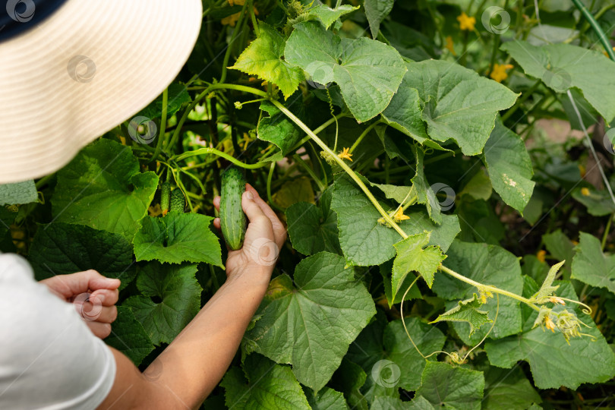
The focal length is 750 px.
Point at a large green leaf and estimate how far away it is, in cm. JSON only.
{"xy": [311, 317], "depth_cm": 105.0}
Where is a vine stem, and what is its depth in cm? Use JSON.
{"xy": [357, 181], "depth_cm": 99.3}
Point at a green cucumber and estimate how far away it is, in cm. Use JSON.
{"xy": [232, 208], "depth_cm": 103.5}
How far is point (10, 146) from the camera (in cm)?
73.6
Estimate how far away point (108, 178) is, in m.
1.050
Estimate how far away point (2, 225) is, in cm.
101.9
